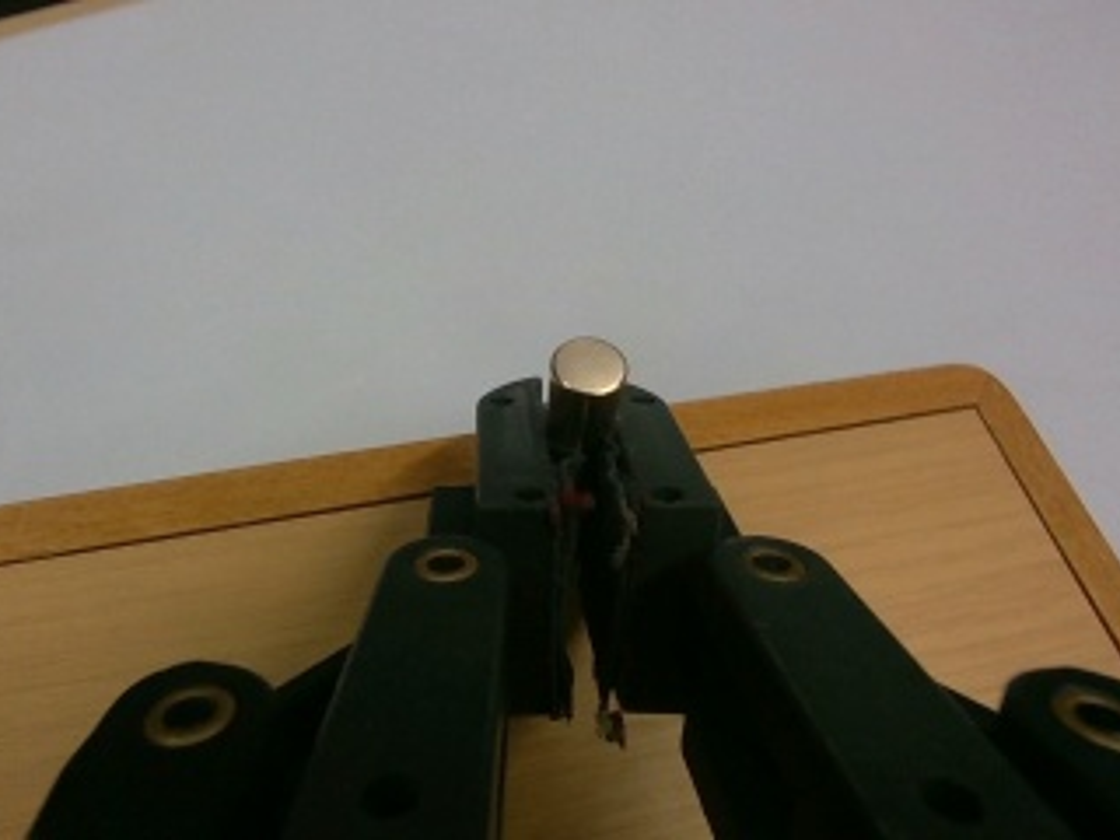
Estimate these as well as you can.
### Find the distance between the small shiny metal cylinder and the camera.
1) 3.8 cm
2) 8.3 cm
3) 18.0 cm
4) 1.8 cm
2

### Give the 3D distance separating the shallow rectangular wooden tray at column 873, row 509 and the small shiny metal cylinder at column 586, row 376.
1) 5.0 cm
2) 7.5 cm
2

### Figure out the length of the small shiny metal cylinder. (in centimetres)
1.2 cm

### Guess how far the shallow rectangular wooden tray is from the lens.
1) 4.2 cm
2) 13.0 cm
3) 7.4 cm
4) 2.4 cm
2

